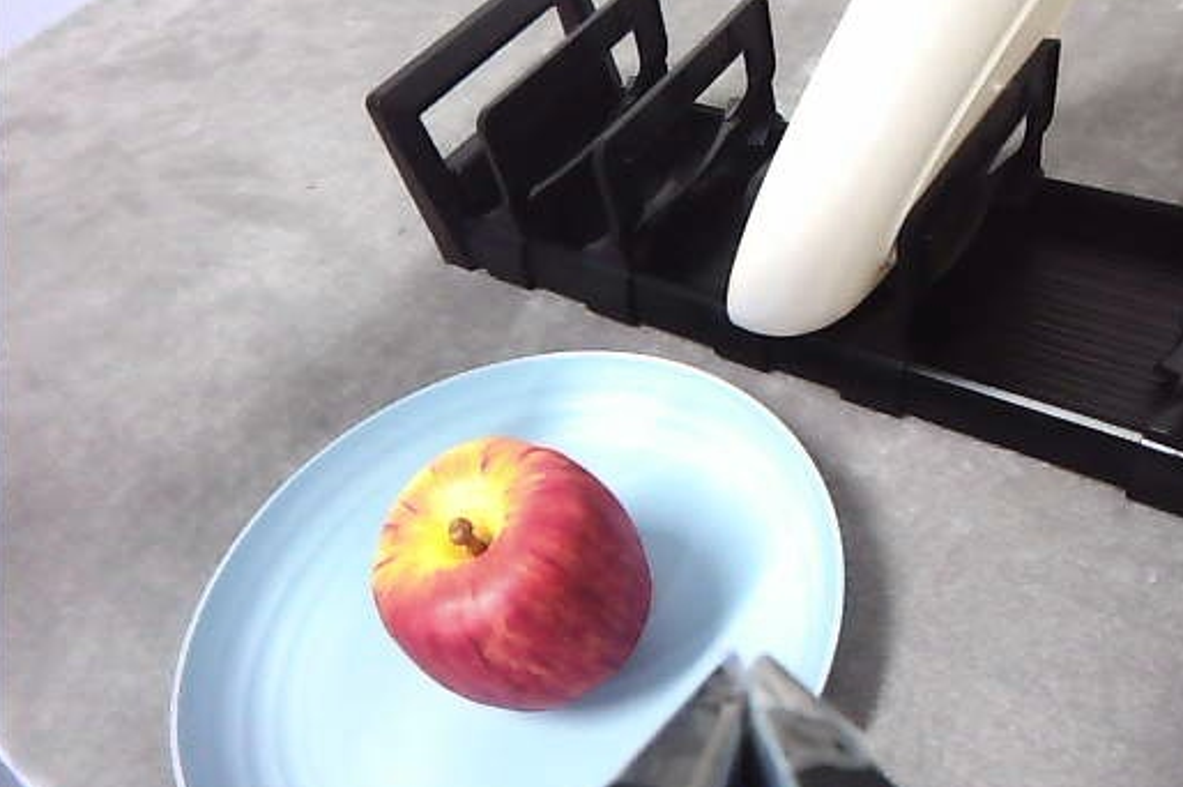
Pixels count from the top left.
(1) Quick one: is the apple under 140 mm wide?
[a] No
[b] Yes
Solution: [b]
